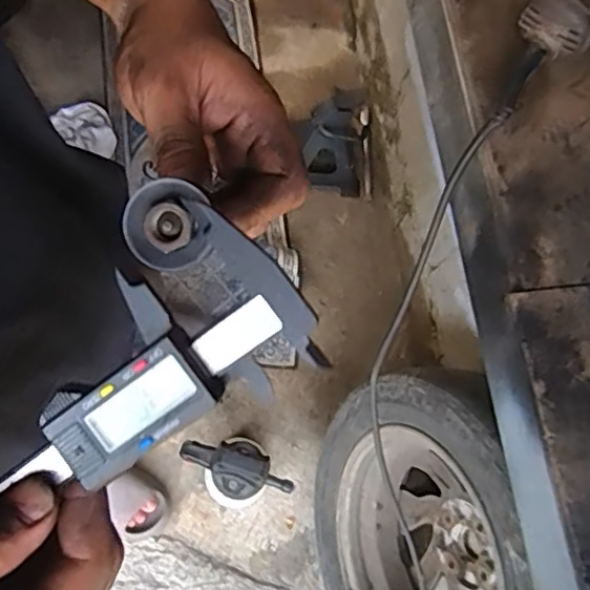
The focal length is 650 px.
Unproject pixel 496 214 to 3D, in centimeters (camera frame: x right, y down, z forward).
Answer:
(13.8, -5.7, 46.1)

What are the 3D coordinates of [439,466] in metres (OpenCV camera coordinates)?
(0.245, 0.295, 1.170)

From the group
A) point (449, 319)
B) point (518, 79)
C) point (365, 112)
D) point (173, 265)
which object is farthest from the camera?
point (365, 112)

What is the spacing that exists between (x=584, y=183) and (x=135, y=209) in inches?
13.81

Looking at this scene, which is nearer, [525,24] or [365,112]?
[525,24]

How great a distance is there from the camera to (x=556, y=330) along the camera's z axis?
43.3 cm

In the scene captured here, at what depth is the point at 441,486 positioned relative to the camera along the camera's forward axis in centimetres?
116.2

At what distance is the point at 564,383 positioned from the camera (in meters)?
0.421

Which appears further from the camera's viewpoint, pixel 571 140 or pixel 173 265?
pixel 571 140

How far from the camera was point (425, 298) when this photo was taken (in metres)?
1.357

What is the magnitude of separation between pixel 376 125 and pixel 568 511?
127.0 centimetres

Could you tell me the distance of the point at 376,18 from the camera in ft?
4.887

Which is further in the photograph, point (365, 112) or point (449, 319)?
point (365, 112)

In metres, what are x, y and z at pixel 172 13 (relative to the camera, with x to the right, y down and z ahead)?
(-0.057, -0.131, 0.288)

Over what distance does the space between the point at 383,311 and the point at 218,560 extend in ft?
2.015

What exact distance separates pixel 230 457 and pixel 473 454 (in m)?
0.331

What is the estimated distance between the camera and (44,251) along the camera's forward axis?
1.019 feet

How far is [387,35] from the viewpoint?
1.476 metres

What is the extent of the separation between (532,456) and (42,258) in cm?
33.7

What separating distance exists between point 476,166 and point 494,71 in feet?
0.229

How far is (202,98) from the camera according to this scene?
28.3 cm

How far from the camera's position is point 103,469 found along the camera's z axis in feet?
0.721

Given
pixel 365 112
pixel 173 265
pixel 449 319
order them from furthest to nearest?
pixel 365 112 > pixel 449 319 > pixel 173 265
